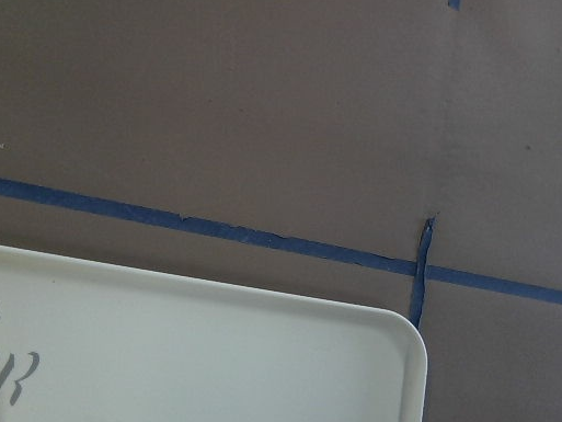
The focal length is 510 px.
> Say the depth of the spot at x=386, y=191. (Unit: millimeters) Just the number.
355
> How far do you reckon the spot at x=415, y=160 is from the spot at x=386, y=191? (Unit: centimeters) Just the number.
3.3
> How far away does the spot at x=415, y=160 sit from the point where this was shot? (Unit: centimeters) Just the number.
36.4
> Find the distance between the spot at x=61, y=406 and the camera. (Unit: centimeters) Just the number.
29.0
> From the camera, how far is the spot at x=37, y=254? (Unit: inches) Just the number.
11.6
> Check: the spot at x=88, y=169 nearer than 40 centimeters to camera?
yep
